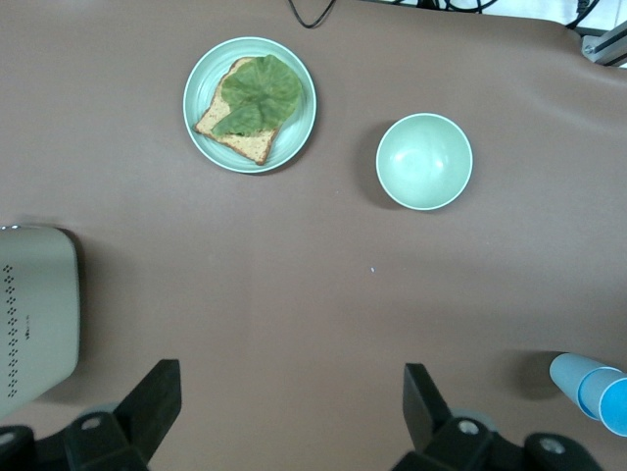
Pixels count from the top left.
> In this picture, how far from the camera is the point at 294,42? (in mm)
approximately 580 mm
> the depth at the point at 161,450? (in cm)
approximately 63.1 cm
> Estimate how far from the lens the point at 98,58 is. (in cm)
approximately 58.9 cm
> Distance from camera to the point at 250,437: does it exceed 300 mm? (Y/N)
Y
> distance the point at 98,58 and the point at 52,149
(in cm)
approximately 16.2 cm
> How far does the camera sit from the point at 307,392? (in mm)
approximately 616 mm
